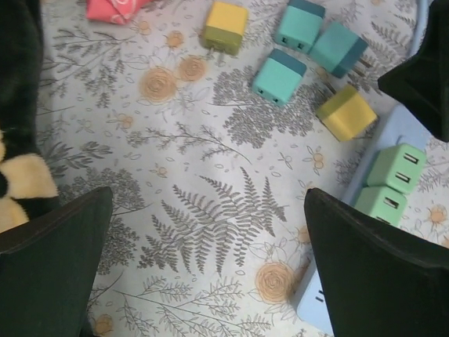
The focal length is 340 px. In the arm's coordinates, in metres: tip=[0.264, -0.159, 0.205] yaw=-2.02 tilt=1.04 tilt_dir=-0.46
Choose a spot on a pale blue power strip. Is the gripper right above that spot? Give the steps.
Pale blue power strip: pixel (400, 129)
Spot straight below the gripper: (206, 203)
Gap right in the picture ~ 0.190 m
Gap up in the picture ~ 0.072 m
Picture right, in the arm's axes = (cos(yaw), sin(yaw)) = (cos(-2.02), sin(-2.02)) = (-0.434, -0.901)
Picture up, in the arm's axes = (-sin(yaw), cos(yaw)) = (0.901, -0.434)
Move = gap right * picture right + gap up * picture up = 0.190 * (-0.434, -0.901) + 0.072 * (0.901, -0.434) = (-0.018, -0.202) m
New position = tip + move = (0.264, -0.159) + (-0.018, -0.202) = (0.246, -0.361) m
Distance to move = sqrt((-0.018)**2 + (-0.202)**2) = 0.203 m
Lined up (within 0.02 m)? 0.203 >= 0.02, so no
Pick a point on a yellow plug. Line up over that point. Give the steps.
Yellow plug: pixel (345, 114)
Spot straight below the gripper: (206, 203)
Gap right in the picture ~ 0.136 m
Gap up in the picture ~ 0.088 m
Picture right, in the arm's axes = (cos(yaw), sin(yaw)) = (cos(-2.02), sin(-2.02)) = (-0.434, -0.901)
Picture up, in the arm's axes = (-sin(yaw), cos(yaw)) = (0.901, -0.434)
Move = gap right * picture right + gap up * picture up = 0.136 * (-0.434, -0.901) + 0.088 * (0.901, -0.434) = (0.020, -0.161) m
New position = tip + move = (0.264, -0.159) + (0.020, -0.161) = (0.284, -0.320) m
Distance to move = sqrt(0.020**2 + (-0.161)**2) = 0.162 m
Lined up to begin with (within 0.02 m)? 0.162 >= 0.02, so no
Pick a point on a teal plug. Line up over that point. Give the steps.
Teal plug: pixel (275, 84)
Spot straight below the gripper: (206, 203)
Gap right in the picture ~ 0.067 m
Gap up in the picture ~ 0.118 m
Picture right, in the arm's axes = (cos(yaw), sin(yaw)) = (cos(-2.02), sin(-2.02)) = (-0.434, -0.901)
Picture up, in the arm's axes = (-sin(yaw), cos(yaw)) = (0.901, -0.434)
Move = gap right * picture right + gap up * picture up = 0.067 * (-0.434, -0.901) + 0.118 * (0.901, -0.434) = (0.077, -0.112) m
New position = tip + move = (0.264, -0.159) + (0.077, -0.112) = (0.341, -0.271) m
Distance to move = sqrt(0.077**2 + (-0.112)**2) = 0.136 m
Lined up to begin with (within 0.02 m)? 0.136 >= 0.02, so no
